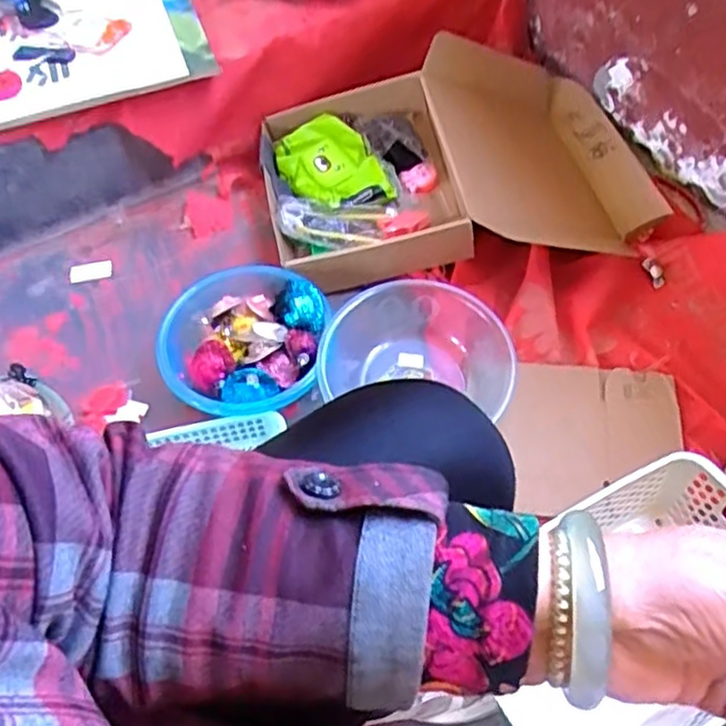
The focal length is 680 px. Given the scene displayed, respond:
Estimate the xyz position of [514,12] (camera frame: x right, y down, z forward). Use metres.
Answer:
(0.254, -0.587, 1.141)

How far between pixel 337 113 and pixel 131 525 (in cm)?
93.0

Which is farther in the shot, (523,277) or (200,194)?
(200,194)

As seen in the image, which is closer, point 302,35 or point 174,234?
point 302,35

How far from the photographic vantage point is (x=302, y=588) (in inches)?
10.51

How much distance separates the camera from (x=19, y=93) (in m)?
1.032

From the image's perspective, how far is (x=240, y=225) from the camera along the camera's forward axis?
105.3cm

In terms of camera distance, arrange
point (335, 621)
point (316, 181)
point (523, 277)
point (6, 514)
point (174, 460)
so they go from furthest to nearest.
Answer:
point (316, 181)
point (523, 277)
point (174, 460)
point (335, 621)
point (6, 514)

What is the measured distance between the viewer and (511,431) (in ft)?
2.742

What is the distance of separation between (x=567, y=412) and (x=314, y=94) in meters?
0.640

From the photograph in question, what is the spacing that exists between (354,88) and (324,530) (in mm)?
978

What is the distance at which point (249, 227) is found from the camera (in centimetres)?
104.6

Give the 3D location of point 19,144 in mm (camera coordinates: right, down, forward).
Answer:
(-488, -310, 967)

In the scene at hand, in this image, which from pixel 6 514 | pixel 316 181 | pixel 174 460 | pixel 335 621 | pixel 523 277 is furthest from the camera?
pixel 316 181

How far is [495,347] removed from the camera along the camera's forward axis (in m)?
0.874

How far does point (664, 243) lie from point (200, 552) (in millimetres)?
912

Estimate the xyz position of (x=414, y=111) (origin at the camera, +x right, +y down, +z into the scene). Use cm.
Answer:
(8.0, -39.3, 106.4)

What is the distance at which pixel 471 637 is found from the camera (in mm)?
260

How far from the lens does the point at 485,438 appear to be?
37.2cm

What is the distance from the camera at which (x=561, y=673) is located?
0.853 ft

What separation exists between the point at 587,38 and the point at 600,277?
404 mm

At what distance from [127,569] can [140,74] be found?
1019 mm

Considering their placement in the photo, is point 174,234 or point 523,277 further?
point 174,234
